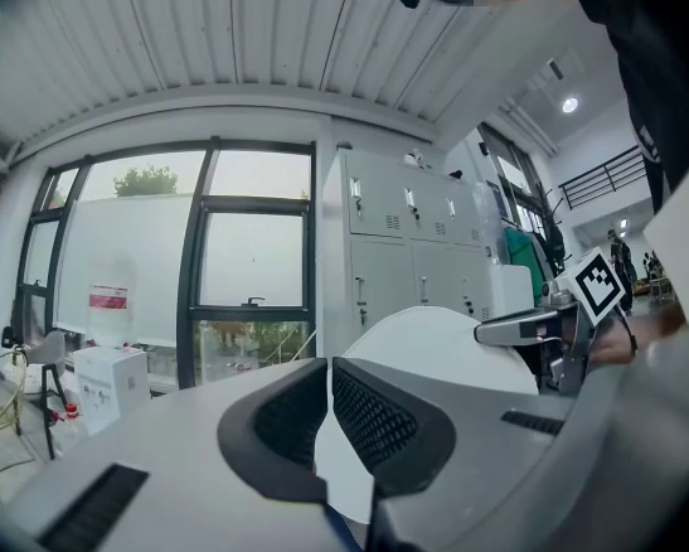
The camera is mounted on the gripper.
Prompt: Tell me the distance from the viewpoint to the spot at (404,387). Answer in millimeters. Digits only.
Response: 70

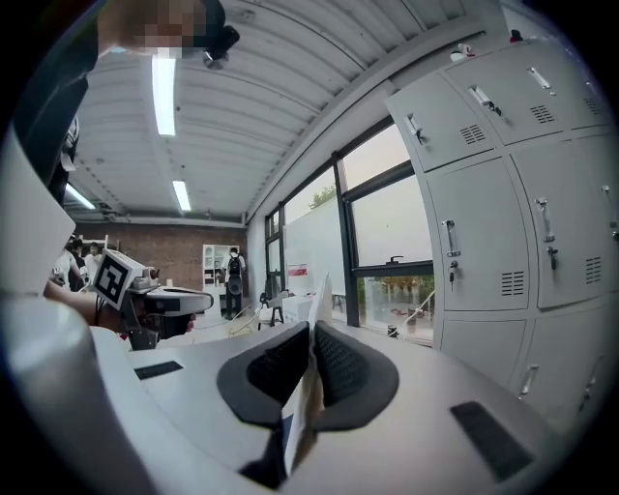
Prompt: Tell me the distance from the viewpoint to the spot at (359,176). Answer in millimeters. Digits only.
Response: 1569

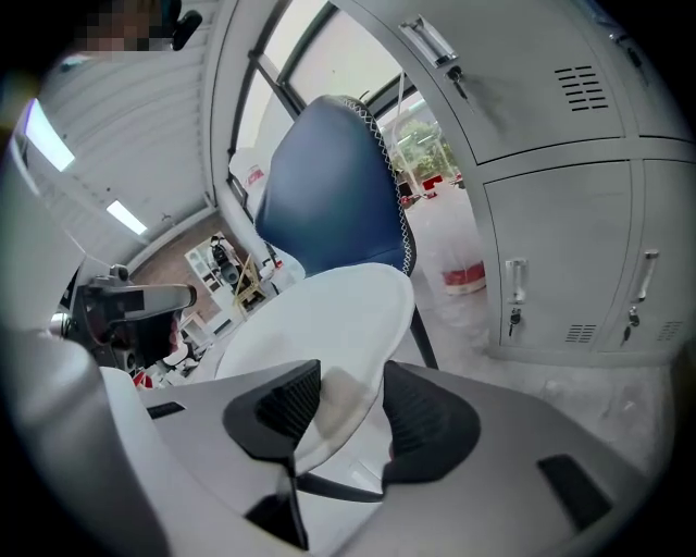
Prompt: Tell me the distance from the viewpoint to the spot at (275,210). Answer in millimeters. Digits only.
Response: 440

